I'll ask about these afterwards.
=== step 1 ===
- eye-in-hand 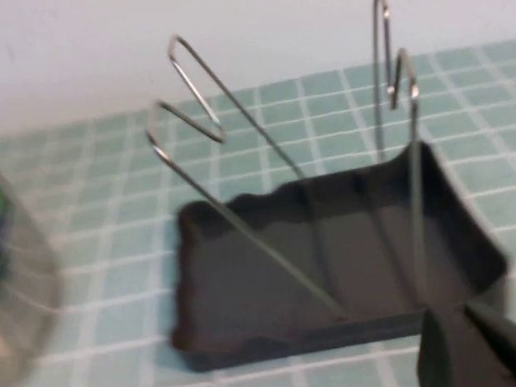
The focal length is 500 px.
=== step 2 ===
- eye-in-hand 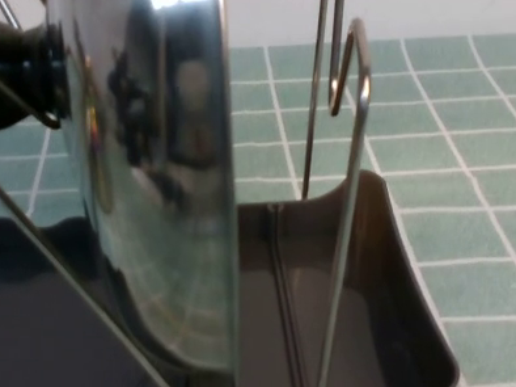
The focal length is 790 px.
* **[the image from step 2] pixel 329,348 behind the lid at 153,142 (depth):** 3.4 inches
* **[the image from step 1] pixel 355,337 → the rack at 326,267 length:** 2.9 inches
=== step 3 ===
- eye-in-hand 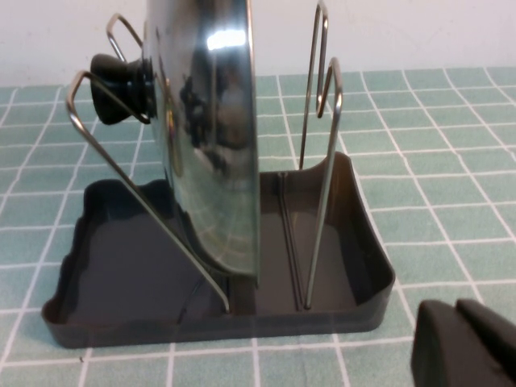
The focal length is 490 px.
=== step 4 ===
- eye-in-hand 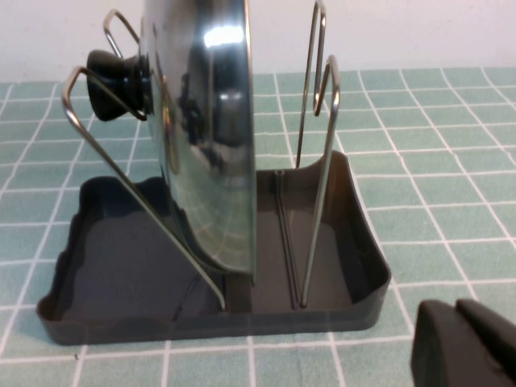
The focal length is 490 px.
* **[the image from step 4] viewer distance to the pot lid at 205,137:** 7.4 inches
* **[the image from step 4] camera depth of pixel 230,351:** 11.9 inches
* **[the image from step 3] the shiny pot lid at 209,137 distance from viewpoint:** 7.5 inches
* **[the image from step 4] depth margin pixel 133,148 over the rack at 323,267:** 4.4 inches
